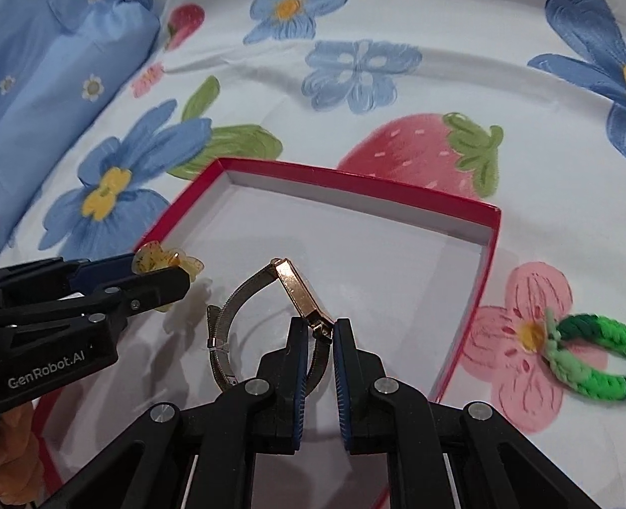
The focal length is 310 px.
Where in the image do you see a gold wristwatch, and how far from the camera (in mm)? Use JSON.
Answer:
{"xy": [295, 291], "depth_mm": 125}

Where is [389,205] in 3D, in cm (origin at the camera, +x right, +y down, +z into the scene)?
(4.4, -2.8, 17.4)

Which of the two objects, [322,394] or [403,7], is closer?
[322,394]

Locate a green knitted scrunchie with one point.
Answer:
[609, 354]

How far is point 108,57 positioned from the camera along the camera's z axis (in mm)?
387

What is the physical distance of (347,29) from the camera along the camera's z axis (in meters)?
0.266

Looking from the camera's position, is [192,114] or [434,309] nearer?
[434,309]

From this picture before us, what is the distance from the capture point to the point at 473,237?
151 mm

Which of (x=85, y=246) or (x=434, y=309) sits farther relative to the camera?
(x=85, y=246)

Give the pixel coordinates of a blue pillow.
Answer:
[59,53]

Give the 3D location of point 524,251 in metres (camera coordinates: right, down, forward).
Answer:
(0.112, -0.001, 0.137)

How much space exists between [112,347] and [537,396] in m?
0.176

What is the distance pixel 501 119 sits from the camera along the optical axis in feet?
0.574

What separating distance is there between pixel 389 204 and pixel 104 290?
15.5 centimetres

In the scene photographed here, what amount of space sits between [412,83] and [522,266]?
0.176 metres

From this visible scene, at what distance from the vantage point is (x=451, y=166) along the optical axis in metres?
0.177

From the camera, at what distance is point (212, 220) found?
0.751ft

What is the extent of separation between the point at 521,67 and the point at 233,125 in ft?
0.887

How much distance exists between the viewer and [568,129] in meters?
0.153

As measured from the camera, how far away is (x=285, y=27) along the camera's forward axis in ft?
0.989
